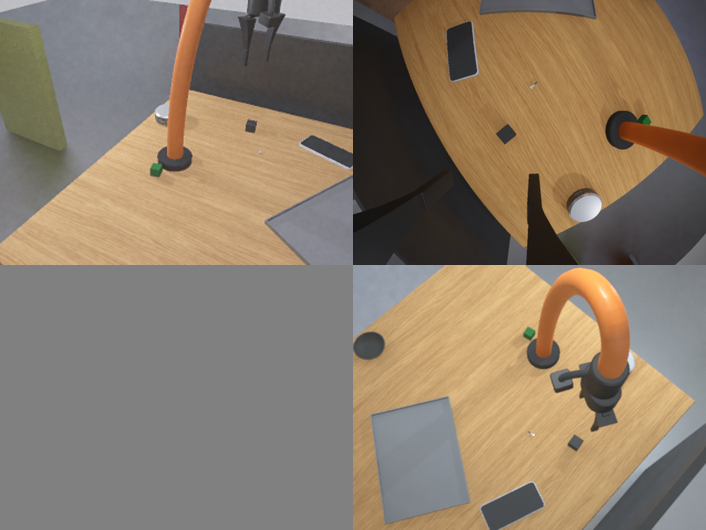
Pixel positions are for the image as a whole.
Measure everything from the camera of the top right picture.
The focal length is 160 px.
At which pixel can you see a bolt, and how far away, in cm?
[533, 85], 30.9 cm

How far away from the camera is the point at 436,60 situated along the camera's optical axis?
302mm

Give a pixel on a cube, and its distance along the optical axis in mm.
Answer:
[644,119], 301 mm

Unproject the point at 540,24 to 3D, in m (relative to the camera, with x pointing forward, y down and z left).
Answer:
(0.295, -0.243, -0.024)

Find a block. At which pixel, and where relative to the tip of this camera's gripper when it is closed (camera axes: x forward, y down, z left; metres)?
(506, 133), offset (0.178, -0.037, 0.010)

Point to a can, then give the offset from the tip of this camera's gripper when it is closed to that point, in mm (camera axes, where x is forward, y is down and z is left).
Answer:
[583, 204], offset (194, 126, -157)

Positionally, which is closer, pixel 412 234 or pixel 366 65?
pixel 412 234

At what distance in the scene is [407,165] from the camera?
0.256 metres

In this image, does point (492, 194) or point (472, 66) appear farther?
point (492, 194)

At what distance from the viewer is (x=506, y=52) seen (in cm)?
30.4

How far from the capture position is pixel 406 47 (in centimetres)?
29.3

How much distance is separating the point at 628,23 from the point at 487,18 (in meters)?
0.362

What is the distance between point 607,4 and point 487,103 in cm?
41.0

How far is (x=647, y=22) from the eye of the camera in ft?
0.939

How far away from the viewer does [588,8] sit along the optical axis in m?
0.284

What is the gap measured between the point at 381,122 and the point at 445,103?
0.157m

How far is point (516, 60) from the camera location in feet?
1.006

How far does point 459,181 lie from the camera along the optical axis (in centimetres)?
41.2

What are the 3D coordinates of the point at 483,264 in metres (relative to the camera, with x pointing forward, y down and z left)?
(0.272, 0.316, 0.111)

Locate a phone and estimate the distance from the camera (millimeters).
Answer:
[461, 52], 294 millimeters

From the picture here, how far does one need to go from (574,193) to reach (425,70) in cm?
46.4

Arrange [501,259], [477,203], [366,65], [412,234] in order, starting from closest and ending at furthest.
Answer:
[412,234]
[366,65]
[501,259]
[477,203]
